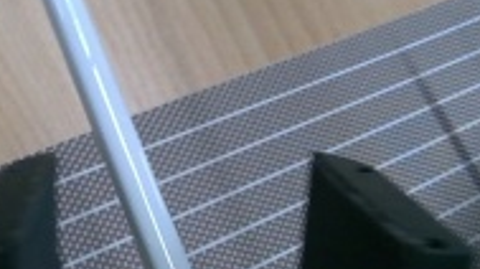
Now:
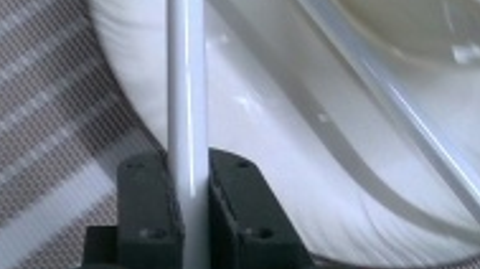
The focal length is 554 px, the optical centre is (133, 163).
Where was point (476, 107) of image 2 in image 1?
out of view
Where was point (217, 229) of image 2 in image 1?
on the gripper
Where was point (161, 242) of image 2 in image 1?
on the gripper
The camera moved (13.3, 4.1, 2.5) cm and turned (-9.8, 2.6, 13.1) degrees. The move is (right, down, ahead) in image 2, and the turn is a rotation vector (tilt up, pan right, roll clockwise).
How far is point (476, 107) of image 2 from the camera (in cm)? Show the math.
Match in image 1: out of view, so can't triangulate
Depth ≈ 19.1 cm
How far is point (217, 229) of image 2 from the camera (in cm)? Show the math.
Match in image 1: it moves with the camera, so can't triangulate
Depth ≈ 8.8 cm
